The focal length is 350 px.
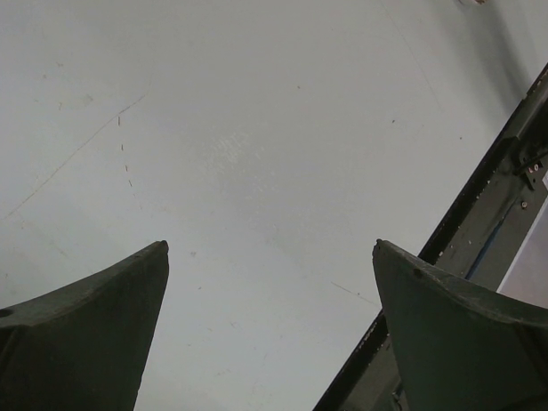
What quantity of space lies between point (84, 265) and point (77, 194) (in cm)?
5.0

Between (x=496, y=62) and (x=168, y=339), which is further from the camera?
(x=496, y=62)

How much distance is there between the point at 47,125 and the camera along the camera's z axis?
0.763 feet

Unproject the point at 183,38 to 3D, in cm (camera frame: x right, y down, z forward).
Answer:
(-7.2, -13.3, 27.6)

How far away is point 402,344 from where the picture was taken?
115 millimetres

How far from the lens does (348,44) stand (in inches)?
13.99

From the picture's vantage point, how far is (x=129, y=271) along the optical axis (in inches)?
4.30

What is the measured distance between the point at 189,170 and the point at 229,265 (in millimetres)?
85

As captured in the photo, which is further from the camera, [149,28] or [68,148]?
[149,28]

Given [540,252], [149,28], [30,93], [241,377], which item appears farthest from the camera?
[540,252]

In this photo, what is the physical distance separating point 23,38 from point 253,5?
17.8 cm

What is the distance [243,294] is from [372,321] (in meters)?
0.155

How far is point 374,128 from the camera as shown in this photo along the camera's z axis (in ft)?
1.217

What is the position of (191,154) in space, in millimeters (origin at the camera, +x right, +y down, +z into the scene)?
(-66, -41, 278)

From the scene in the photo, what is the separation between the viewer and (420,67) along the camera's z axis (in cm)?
40.7

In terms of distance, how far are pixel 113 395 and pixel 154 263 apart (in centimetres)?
4.6

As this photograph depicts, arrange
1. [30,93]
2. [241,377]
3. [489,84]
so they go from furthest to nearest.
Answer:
[489,84] → [241,377] → [30,93]

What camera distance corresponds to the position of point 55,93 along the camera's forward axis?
0.770ft

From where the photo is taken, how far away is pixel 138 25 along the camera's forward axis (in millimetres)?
260

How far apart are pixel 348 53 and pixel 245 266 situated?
0.238 metres

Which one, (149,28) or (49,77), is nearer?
(49,77)

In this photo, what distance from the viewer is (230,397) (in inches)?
11.42

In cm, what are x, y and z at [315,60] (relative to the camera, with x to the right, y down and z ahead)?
(4.0, -14.0, 33.6)
